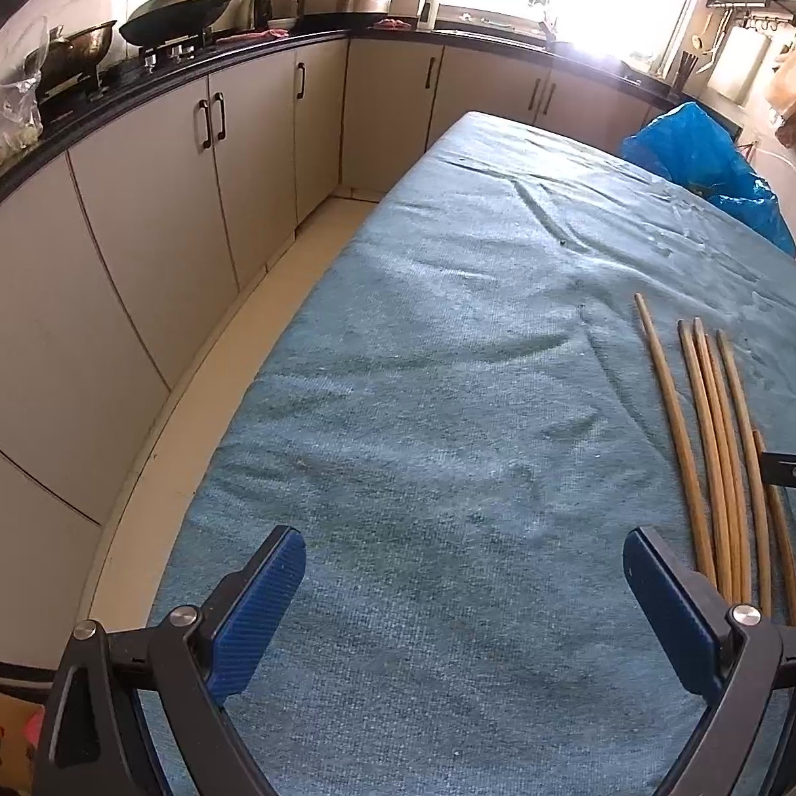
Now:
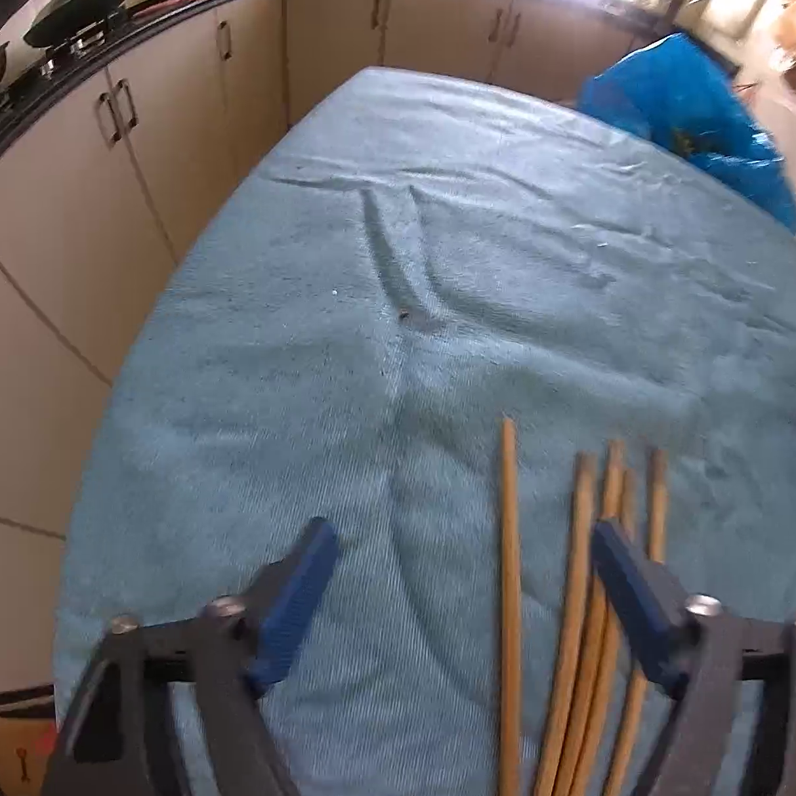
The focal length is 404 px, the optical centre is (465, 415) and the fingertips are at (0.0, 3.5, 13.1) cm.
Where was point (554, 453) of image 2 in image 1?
[666, 320]
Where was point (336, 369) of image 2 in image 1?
[532, 256]
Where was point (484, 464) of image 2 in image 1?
[629, 317]
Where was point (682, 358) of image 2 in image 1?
[722, 299]
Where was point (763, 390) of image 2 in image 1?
[778, 329]
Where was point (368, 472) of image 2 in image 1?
[565, 305]
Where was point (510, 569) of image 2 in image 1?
[661, 364]
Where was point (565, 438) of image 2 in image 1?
[669, 315]
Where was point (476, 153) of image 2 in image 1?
[571, 174]
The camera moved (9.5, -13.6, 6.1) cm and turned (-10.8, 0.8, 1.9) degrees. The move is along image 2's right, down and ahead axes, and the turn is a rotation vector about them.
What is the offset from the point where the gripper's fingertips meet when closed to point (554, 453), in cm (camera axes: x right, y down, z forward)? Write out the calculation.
Match in image 1: (666, 320)
Lens distortion: too large to triangulate
Depth: about 17.8 cm
Right of the camera = (x - centre x) * depth / focal length = (554 - 465) * 17.8 / 404 = 3.9 cm
Down from the camera = (y - centre y) * depth / focal length = (453 - 415) * 17.8 / 404 = 1.7 cm
From the fingertips = (right, down, depth) - fingertips = (3.9, 1.7, 17.8) - (0.0, 3.5, 13.1) = (3.9, -1.8, 4.7) cm
Would closing now pinch that exact spot? no
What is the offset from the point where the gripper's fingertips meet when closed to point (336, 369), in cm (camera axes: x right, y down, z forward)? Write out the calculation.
Match in image 1: (532, 256)
Lens distortion: too large to triangulate
Depth: about 17.1 cm
Right of the camera: about -5.7 cm
Down from the camera: about -2.0 cm
From the fingertips = (right, down, depth) - fingertips = (-5.7, -2.0, 17.1) - (0.0, 3.5, 13.1) = (-5.7, -5.5, 4.0) cm
Would closing now pinch that exact spot? no
